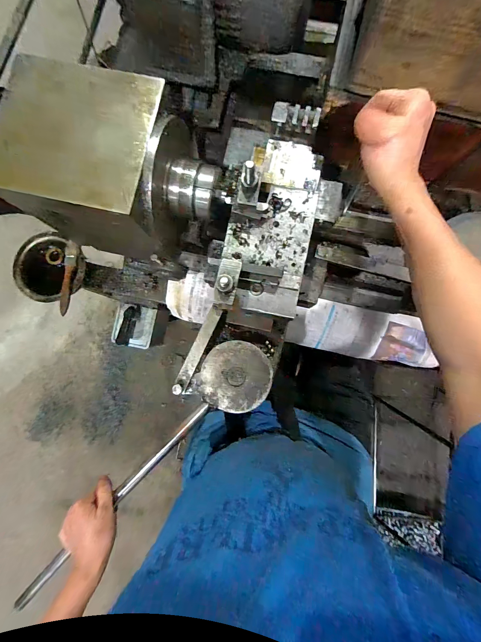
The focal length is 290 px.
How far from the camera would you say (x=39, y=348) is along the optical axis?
134.7cm

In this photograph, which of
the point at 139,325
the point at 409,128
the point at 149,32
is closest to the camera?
the point at 409,128

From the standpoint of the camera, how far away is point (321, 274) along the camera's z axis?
0.442 m

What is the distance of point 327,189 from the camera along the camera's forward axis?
1.488ft

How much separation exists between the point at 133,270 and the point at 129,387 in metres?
0.893

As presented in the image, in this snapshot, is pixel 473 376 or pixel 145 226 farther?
pixel 145 226

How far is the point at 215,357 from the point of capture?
40.8 centimetres

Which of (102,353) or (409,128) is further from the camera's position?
(102,353)

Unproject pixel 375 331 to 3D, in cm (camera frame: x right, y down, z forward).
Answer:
(25.3, 1.9, 54.2)

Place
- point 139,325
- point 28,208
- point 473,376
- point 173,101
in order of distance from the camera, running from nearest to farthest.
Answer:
point 473,376
point 28,208
point 173,101
point 139,325

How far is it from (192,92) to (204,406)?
1.814ft

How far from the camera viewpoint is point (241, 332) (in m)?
0.433

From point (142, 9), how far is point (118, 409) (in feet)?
4.295

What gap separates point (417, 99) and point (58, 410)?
157.2 centimetres

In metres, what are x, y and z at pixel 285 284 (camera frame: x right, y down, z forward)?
(0.059, -0.048, 0.384)

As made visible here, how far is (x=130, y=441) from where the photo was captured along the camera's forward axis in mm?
1264

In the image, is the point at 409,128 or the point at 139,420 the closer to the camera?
the point at 409,128

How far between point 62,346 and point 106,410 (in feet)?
1.201

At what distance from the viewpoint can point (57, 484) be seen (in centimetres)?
120.5

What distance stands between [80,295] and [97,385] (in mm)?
424

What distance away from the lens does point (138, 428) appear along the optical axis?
4.188 feet

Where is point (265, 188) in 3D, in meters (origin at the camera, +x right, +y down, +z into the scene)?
(0.033, -0.177, 0.386)

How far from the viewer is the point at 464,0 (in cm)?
30.5
